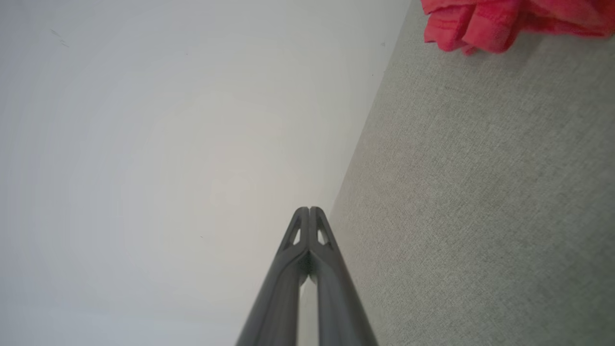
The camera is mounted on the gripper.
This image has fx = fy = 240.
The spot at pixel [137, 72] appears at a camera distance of 46.2 centimetres.
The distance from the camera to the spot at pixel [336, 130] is 59.3 centimetres.
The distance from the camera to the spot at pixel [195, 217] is 62.7 centimetres.
